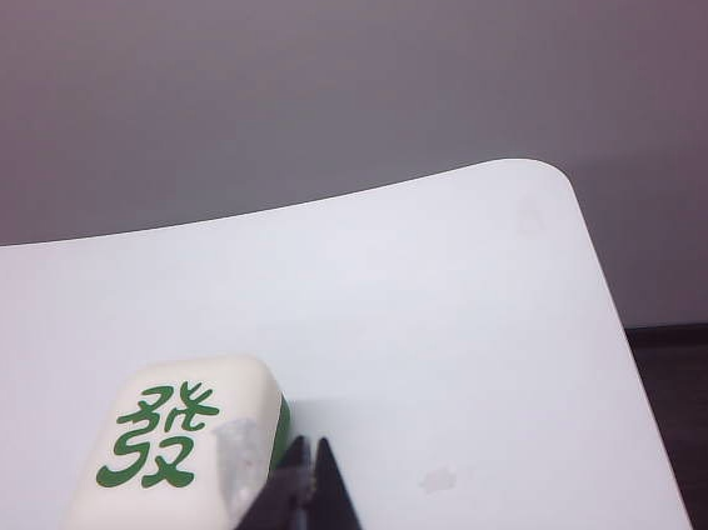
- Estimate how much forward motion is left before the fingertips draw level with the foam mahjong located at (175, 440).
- Around 10.9 centimetres to go.
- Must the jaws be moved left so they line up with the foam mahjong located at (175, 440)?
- yes
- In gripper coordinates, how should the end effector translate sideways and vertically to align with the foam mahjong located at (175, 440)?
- The gripper should go 8.0 centimetres to the left and 13.9 centimetres down.
